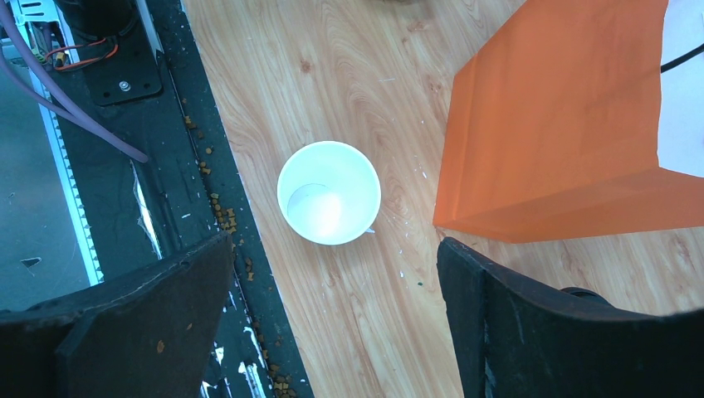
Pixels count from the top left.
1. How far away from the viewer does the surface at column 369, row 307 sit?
About 0.399 metres
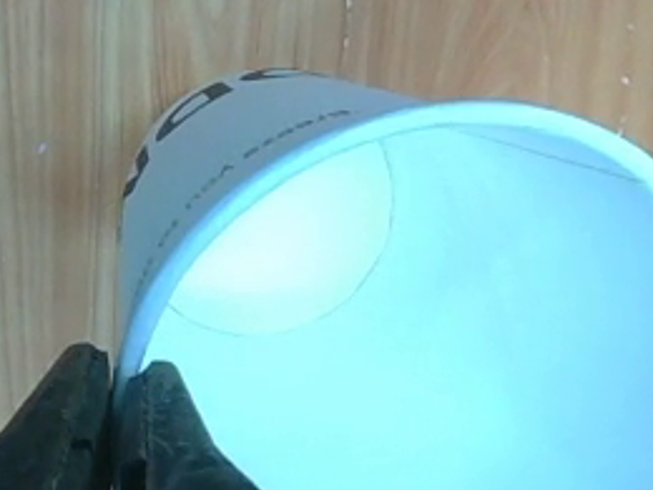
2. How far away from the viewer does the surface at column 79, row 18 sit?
About 0.247 metres
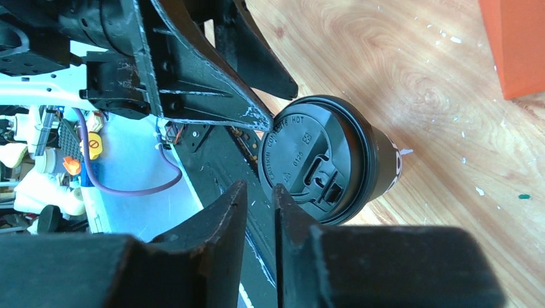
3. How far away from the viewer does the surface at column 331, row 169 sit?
About 0.167 metres
